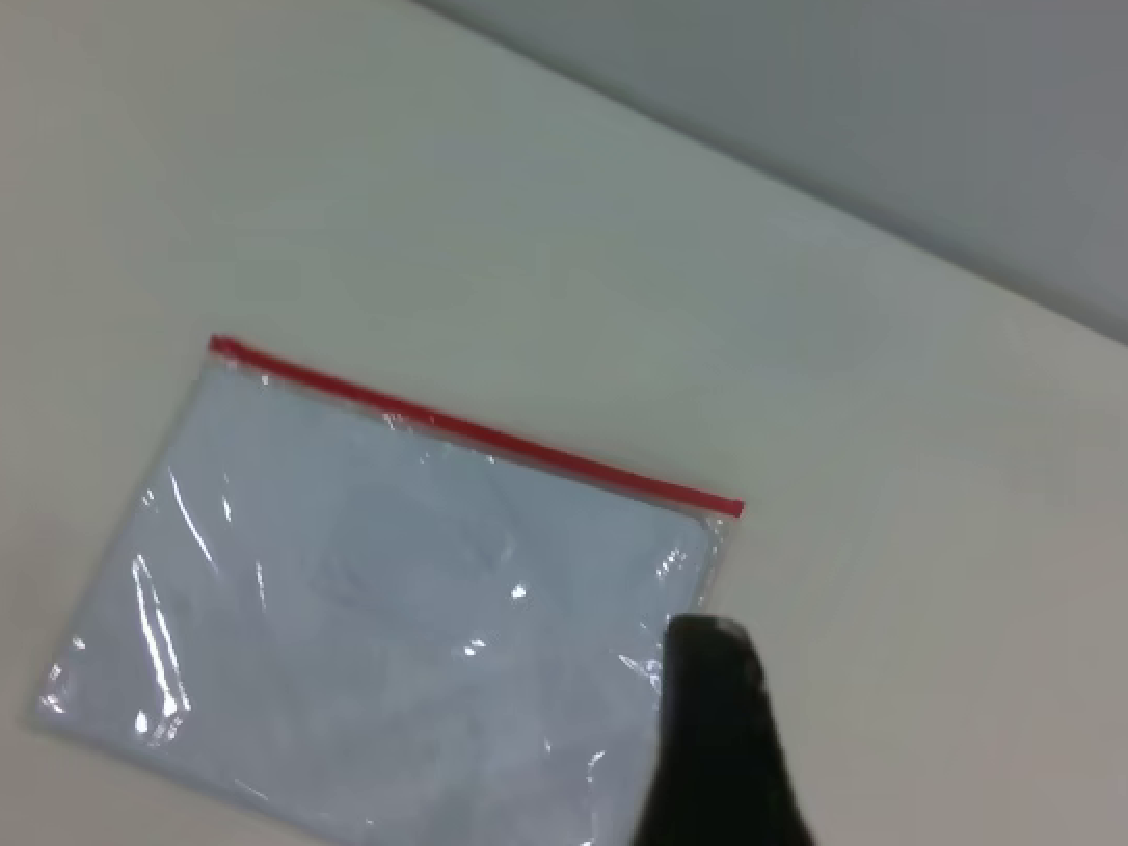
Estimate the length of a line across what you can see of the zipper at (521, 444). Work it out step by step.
Physical size ≈ 31.7 cm
Endpoints: (211, 345), (739, 515)
Size in the image = √((739 - 211)² + (515 - 345)²) = 555 px
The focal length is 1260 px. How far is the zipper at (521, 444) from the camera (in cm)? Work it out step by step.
Depth = focal length · physical size / size in the image = 1260 · 31.7 / 555 = 72.0 cm
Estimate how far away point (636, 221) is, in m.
0.78
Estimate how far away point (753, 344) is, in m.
0.74
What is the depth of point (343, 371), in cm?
73.3
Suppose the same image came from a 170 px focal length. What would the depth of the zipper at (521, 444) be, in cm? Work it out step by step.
Depth = focal length · physical size / size in the image = 170 · 31.7 / 555 = 9.7 cm
